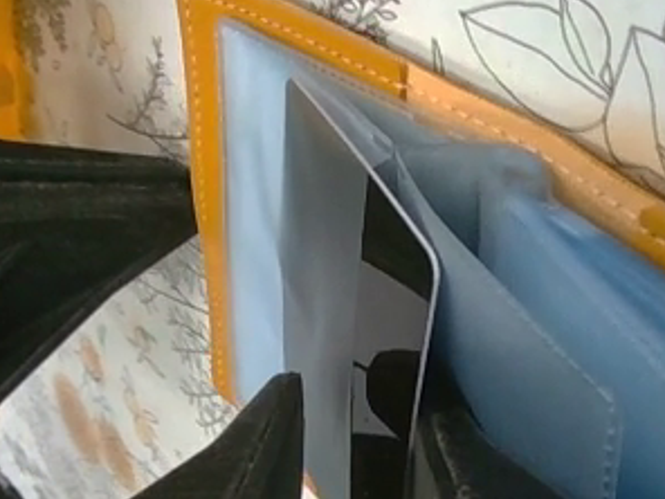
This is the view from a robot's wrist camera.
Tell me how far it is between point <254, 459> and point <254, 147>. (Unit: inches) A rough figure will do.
approx 3 inches
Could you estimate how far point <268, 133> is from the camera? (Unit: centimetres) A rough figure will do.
Its depth is about 15 centimetres.
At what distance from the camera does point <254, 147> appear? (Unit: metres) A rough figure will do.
Roughly 0.16 metres from the viewpoint.
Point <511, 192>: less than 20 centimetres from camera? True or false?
True
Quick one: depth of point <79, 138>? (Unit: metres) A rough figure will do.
It's 0.25 metres away.
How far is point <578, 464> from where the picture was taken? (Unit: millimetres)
Roughly 104 millimetres from the viewpoint.
